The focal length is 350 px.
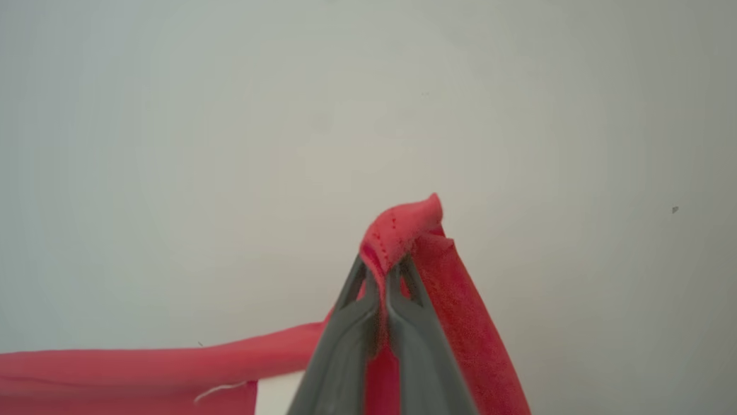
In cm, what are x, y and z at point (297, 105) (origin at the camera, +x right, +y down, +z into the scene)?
(-7.6, -11.0, 38.4)

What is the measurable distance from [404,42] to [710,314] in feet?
1.376

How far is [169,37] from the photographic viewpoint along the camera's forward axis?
408 mm

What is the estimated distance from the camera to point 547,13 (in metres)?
0.306

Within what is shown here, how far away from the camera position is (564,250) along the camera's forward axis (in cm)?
33.5

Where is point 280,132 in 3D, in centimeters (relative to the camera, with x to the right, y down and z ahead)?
(-9.4, -8.1, 38.7)

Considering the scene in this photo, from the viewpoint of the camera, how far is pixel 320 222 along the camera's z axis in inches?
15.20

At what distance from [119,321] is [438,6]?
0.560 metres

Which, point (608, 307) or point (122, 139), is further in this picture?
point (122, 139)

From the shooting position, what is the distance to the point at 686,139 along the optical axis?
0.288 metres

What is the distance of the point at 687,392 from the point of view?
1.119ft

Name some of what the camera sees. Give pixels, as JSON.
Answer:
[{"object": "garment", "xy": [85, 405]}]

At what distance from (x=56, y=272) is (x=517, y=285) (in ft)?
1.955

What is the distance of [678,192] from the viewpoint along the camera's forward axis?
0.300m

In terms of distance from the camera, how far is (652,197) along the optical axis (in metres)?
0.306

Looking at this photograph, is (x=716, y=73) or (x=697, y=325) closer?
(x=716, y=73)

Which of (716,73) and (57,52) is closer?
(716,73)

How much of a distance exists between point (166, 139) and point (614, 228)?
0.486m
